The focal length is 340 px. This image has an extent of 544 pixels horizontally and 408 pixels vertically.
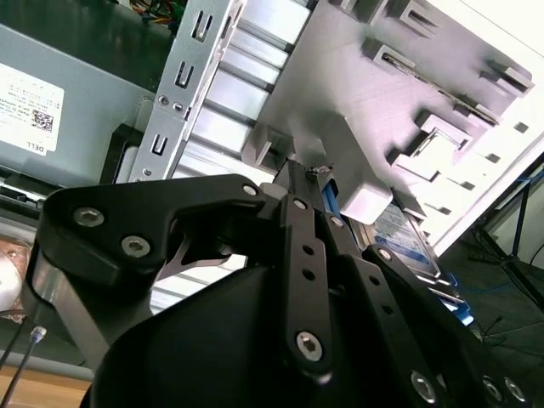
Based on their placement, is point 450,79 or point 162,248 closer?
point 162,248

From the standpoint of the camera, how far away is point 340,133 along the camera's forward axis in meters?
0.308

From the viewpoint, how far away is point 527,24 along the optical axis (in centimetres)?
29.7

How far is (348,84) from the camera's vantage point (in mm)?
319

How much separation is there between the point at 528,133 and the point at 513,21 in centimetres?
12.2

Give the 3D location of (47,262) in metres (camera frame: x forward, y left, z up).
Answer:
(0.074, 0.050, -0.013)

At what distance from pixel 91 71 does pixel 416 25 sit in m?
0.248

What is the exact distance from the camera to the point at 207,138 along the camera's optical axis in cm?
35.1

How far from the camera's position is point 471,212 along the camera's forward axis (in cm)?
41.5

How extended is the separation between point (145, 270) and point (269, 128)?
0.918ft

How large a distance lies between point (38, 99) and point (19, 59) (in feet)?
0.062

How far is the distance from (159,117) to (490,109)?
32.9 centimetres

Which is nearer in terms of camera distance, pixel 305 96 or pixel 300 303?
pixel 300 303

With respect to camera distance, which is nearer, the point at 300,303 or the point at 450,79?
the point at 300,303

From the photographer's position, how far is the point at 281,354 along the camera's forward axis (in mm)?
60

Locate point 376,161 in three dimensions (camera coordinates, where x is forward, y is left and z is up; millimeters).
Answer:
(364, -114, 44)

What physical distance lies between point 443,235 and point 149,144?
1.304 ft

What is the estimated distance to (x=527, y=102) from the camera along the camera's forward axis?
339mm

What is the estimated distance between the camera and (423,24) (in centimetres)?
27.8

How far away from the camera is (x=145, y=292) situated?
75 mm

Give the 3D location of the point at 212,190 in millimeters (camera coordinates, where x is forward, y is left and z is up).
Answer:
(106, 18, 4)

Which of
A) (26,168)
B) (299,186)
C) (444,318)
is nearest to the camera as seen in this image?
(444,318)

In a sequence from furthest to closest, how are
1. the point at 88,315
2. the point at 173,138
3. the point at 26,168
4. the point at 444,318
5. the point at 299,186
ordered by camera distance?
the point at 26,168
the point at 173,138
the point at 299,186
the point at 444,318
the point at 88,315
